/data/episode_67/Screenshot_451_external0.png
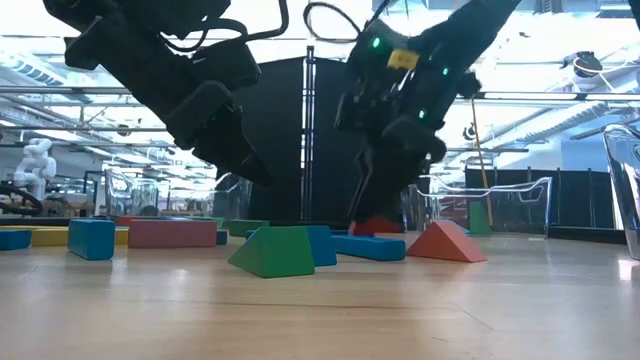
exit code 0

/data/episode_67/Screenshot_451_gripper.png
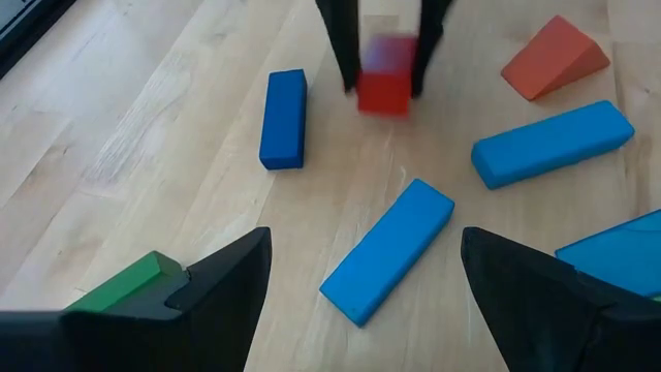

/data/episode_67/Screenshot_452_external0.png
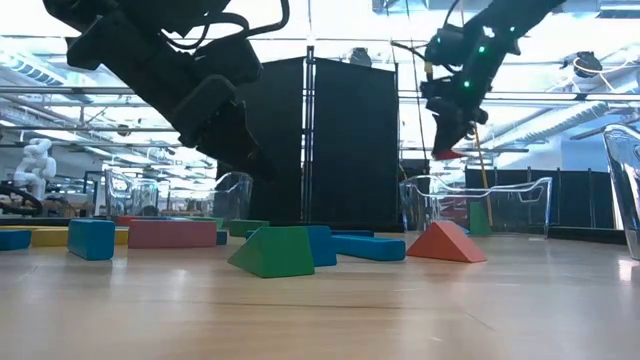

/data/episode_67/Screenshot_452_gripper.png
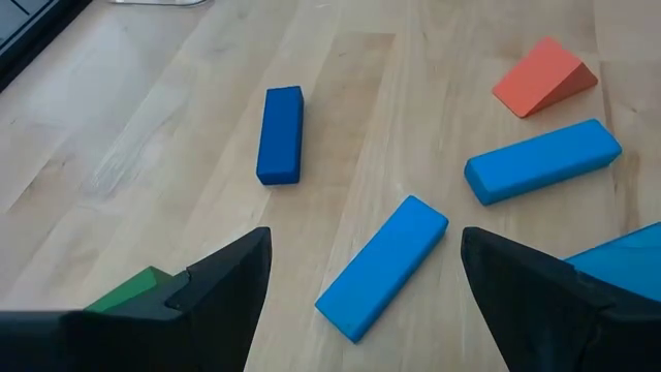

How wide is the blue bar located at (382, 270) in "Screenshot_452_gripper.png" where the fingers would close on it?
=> Probably around 26 millimeters.
